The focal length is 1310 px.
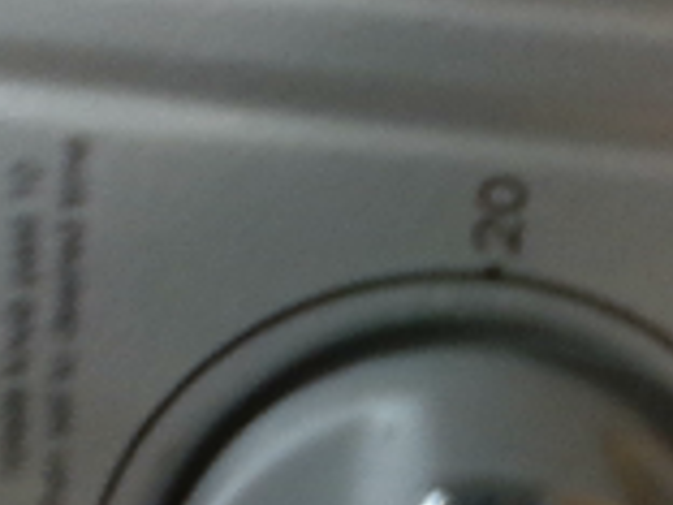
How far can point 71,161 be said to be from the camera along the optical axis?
7.3 centimetres

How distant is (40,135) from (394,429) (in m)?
0.03

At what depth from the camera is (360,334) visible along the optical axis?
0.07 metres

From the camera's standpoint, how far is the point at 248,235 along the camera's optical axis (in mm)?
73

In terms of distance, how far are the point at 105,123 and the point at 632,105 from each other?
1.13 inches

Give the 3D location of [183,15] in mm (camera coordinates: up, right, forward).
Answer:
(13, -8, 71)

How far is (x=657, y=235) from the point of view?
72 mm

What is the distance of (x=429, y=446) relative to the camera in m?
0.07

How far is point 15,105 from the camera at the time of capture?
0.07 meters

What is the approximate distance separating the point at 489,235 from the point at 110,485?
0.085 feet

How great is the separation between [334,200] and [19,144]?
0.056 ft

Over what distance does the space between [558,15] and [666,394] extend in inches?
0.88

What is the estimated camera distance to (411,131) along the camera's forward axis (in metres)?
0.07

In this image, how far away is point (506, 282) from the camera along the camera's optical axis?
0.07 metres

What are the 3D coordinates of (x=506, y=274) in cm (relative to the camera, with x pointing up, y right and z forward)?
(-0.1, 1.0, 7.3)

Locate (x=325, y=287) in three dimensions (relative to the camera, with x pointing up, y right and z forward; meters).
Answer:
(-0.002, -0.001, 0.073)

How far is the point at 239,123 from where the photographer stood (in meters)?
0.07
